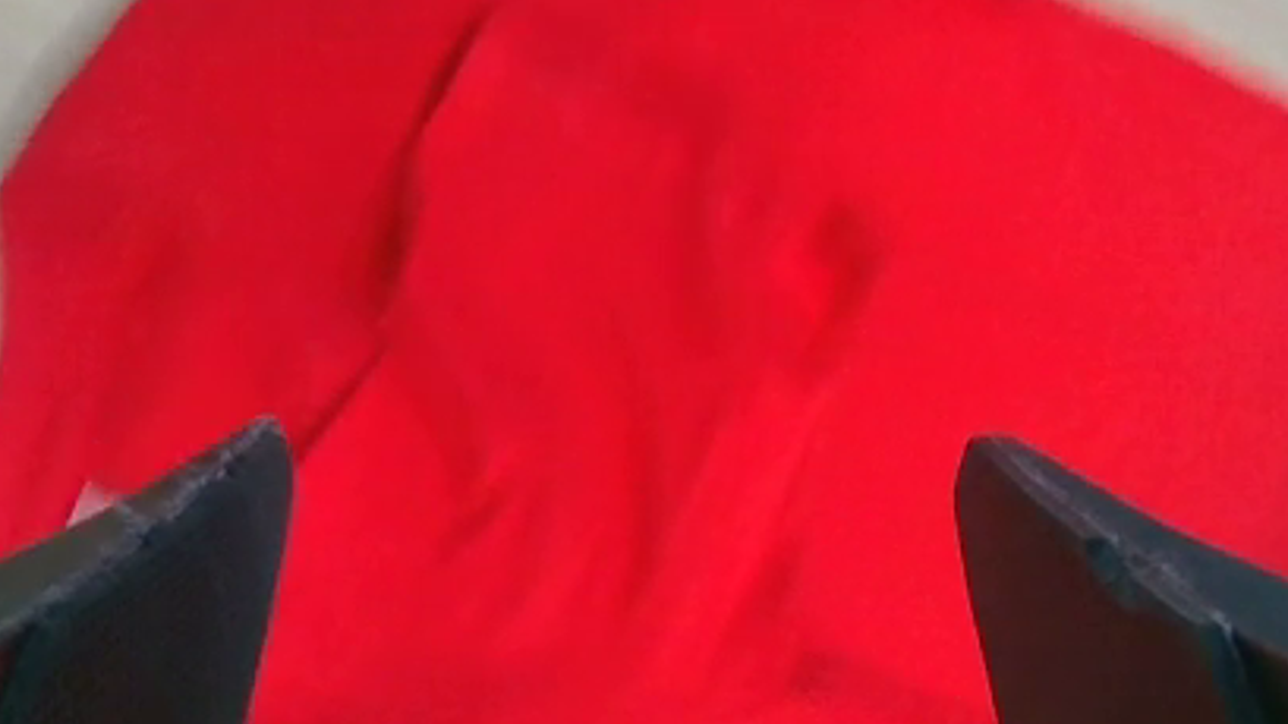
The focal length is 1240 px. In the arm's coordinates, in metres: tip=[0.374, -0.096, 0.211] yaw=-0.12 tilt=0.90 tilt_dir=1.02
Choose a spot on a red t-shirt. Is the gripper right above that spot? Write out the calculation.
Red t-shirt: at (691, 325)
Going straight down, the gripper lands at: (289, 312)
Gap right in the image ≈ 0.118 m
Gap up in the image ≈ -0.009 m
Image right, in the arm's axes = (cos(yaw), sin(yaw)) = (cos(-0.12), sin(-0.12)) = (0.993, -0.120)
Image up, in the arm's axes = (-sin(yaw), cos(yaw)) = (0.120, 0.993)
Move = gap right × image right + gap up × image up = 0.118 × (0.993, -0.120) + (-0.009) × (0.120, 0.993) = (0.116, -0.023) m
New position = tip + move = (0.374, -0.096) + (0.116, -0.023) = (0.490, -0.119) m
Distance to move = √(0.116² + (-0.023)²) = 0.118 m
Lined up (within 0.02 m)? 0.118 ≥ 0.02, so no
